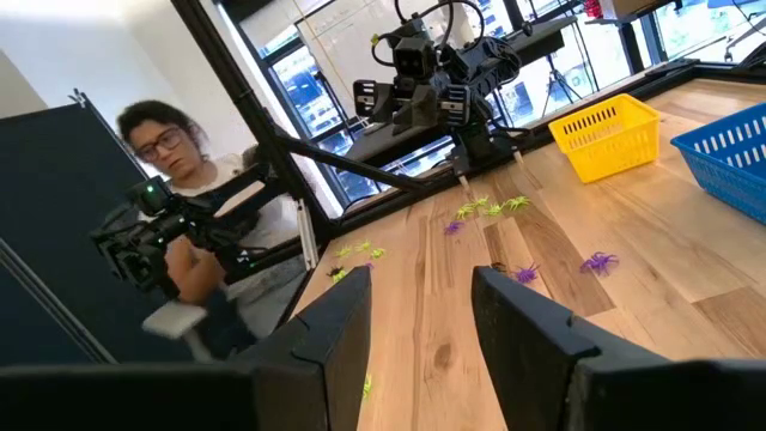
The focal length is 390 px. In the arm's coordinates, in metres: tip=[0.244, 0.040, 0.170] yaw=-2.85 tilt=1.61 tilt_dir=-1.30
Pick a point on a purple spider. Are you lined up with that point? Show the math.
Purple spider: pixel (596, 263)
Going straight down, the gripper lands: below the picture
Error right in the picture ≈ 0.118 m
Error up in the picture ≈ 0.241 m
Picture right, in the arm's axes = (cos(yaw), sin(yaw)) = (cos(-2.85), sin(-2.85)) = (-0.958, -0.287)
Picture up, in the arm's axes = (-sin(yaw), cos(yaw)) = (0.287, -0.958)
Move = error right · picture right + error up · picture up = 0.118 · (-0.958, -0.287) + 0.241 · (0.287, -0.958) = (-0.044, -0.265) m
New position = tip + move = (0.244, 0.040) + (-0.044, -0.265) = (0.200, -0.225) m
Distance to move = √((-0.044)² + (-0.265)²) = 0.269 m
Lined up (within 0.02 m)? 0.269 ≥ 0.02, so no
